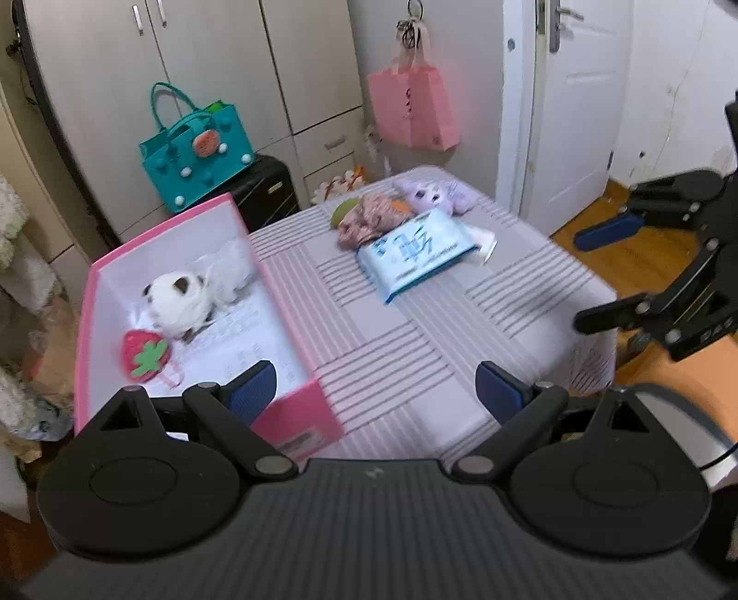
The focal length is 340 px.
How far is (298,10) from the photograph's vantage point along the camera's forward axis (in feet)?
2.845

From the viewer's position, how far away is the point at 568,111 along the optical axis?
91.8cm

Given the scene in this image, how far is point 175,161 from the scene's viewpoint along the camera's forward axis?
0.751 metres

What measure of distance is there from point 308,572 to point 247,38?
119.6 centimetres

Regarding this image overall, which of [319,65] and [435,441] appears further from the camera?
[319,65]

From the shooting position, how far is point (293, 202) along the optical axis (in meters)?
1.041

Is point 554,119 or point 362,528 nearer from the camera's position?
point 362,528

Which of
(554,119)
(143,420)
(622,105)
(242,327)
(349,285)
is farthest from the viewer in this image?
(622,105)

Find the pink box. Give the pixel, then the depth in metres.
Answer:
[295,415], 0.209 metres

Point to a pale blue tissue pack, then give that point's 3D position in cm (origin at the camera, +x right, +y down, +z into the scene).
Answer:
[415,251], at (4.9, -3.7, 39.0)

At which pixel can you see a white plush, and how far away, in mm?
[177, 295], 332 mm

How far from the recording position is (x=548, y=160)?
1.005m

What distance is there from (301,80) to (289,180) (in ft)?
1.322

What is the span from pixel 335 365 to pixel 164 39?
1.006 m

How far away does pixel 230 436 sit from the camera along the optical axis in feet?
0.229

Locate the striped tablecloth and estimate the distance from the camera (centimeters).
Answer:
(415, 341), 34.1 centimeters

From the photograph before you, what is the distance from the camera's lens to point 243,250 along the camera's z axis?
0.366 m

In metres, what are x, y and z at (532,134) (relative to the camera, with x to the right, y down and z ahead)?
(0.496, -0.466, 0.913)

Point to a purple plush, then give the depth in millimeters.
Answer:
(433, 196), 453 millimeters

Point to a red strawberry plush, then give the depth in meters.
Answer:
(145, 355), 0.315 meters

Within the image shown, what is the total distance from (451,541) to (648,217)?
0.247 meters

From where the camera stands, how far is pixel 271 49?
2.962ft

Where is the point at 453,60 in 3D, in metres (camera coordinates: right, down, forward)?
(0.233, -0.648, 0.824)
